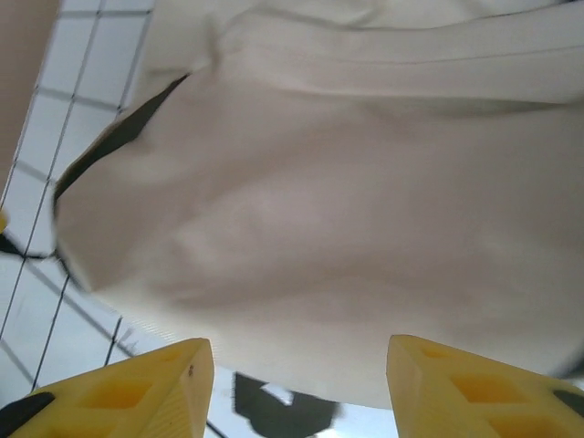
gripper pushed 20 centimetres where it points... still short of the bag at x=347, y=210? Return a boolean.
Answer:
False
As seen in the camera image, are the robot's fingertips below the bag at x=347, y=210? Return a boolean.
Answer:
True
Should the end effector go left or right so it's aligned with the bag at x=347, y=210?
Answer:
Right
